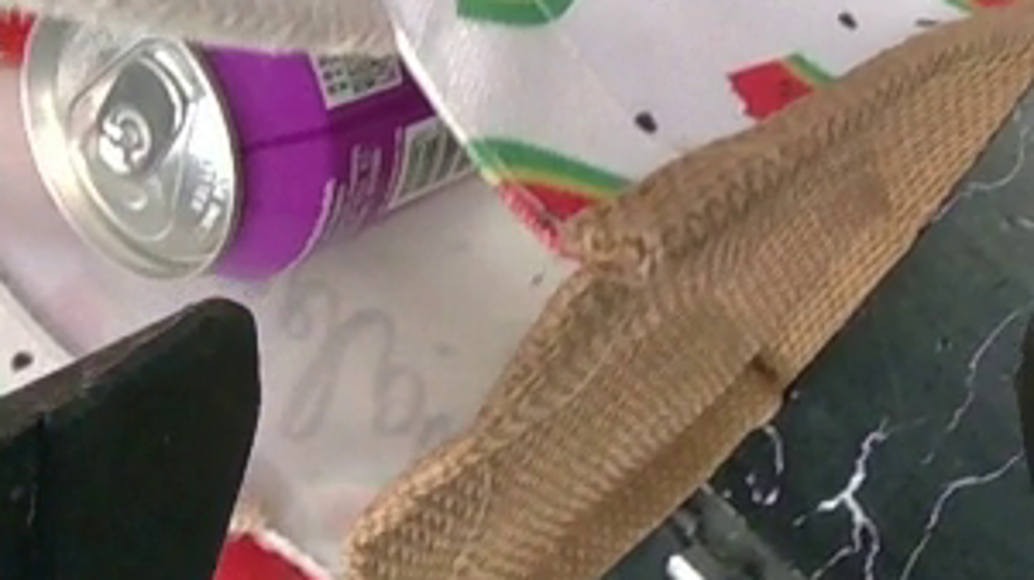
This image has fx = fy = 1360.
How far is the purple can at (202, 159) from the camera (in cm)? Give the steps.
Real size ≈ 7.4 cm
Opposite edges: (28, 140), (438, 186)
Size in pixels = sqrt((438 - 28)^2 + (186 - 140)^2) = 413 px
Depth = focal length * real size / size in pixels = 1360 * 7.4 / 413 = 24.4 cm
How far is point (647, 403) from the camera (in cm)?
23.9
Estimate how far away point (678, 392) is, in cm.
24.9
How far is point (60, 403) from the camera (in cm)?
10.6
